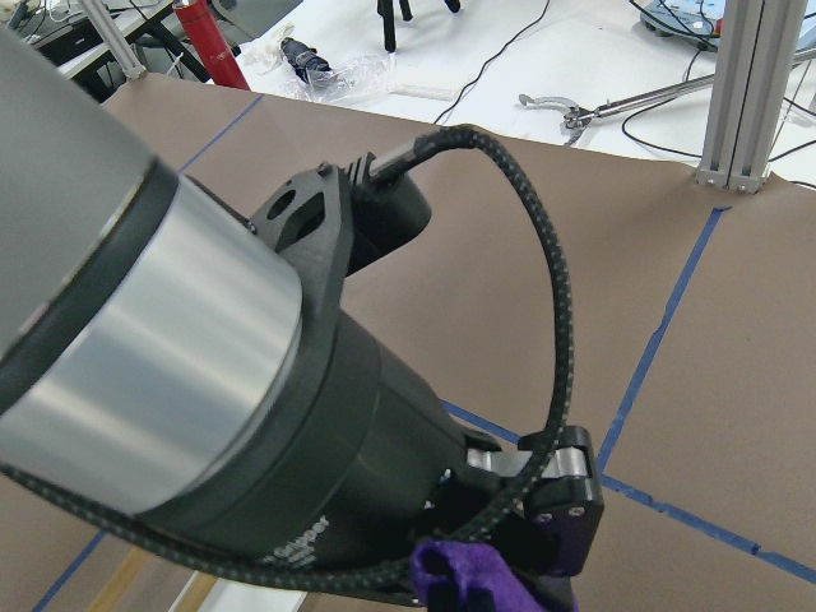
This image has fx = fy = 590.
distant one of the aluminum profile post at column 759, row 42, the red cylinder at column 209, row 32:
red cylinder
